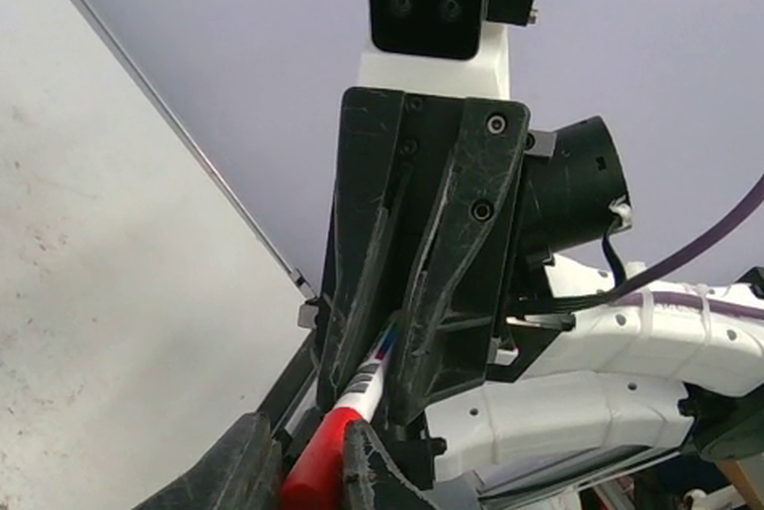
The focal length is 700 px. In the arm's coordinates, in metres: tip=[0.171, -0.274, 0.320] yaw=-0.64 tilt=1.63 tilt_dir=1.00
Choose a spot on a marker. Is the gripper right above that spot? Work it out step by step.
Marker: at (312, 486)
Where the gripper would land: (303, 432)
Offset right in the picture ≈ -0.001 m
Offset up in the picture ≈ -0.016 m
Picture right, in the arm's axes = (cos(yaw), sin(yaw)) = (cos(-0.64), sin(-0.64)) = (0.802, -0.597)
Picture up, in the arm's axes = (-sin(yaw), cos(yaw)) = (0.597, 0.802)
Move = offset right × picture right + offset up × picture up = -0.001 × (0.802, -0.597) + (-0.016) × (0.597, 0.802) = (-0.010, -0.012) m
Goal = tip + move = (0.171, -0.274) + (-0.010, -0.012) = (0.161, -0.286) m
Distance to move = √((-0.010)² + (-0.012)²) = 0.016 m
Lined up (within 0.02 m)? 0.016 < 0.02, so yes
